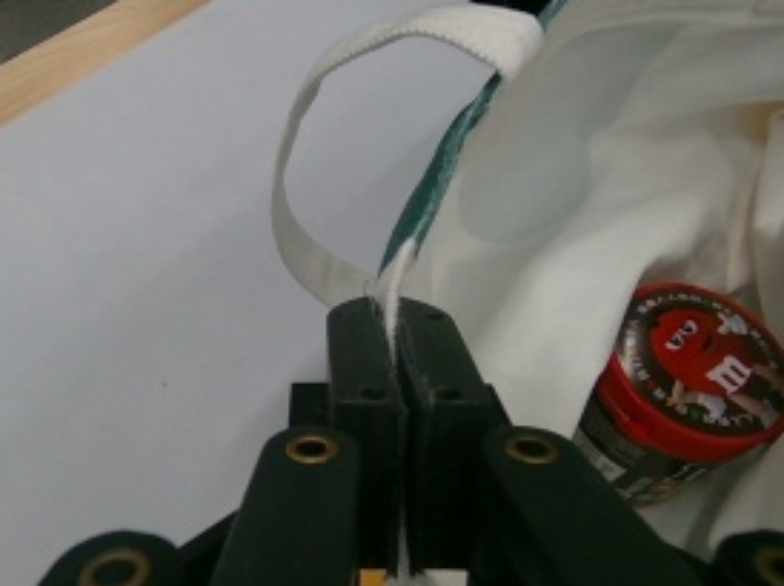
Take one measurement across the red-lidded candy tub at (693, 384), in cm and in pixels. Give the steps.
Real size ~ 6.2 cm
Opposite edges: (632, 302), (717, 467)
Apparent size = sqrt((717 - 632)**2 + (467 - 302)**2) = 186 px
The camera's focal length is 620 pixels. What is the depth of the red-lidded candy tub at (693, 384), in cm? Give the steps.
Distance from the camera = focal length * real size / apparent size = 620 * 6.2 / 186 = 20.7 cm
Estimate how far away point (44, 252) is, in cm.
31.7
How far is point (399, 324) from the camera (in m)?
0.104
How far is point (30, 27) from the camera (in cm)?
141.3
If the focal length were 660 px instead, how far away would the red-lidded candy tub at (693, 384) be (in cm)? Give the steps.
Distance from the camera = focal length * real size / apparent size = 660 * 6.2 / 186 = 22.0 cm
